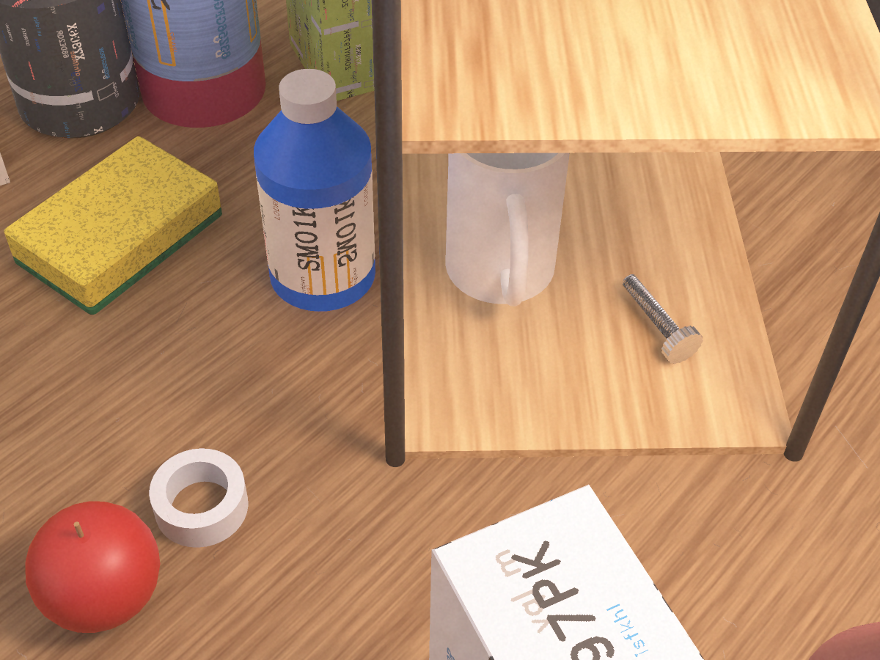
1. How far back from the lens is the point at [267, 145]?
67.2 centimetres
2. 40 centimetres — is the bolt at [675, 336] closer than that to the camera? Answer yes or no.
no
3. How far into the scene is the sponge at [114, 224], counting from the camera?
74.7 centimetres
4. what depth is the point at [501, 358] at
71.3 centimetres
5. Is the point at [590, 222] more in the foreground than the mug at [499, 213]? Answer yes or no.
no
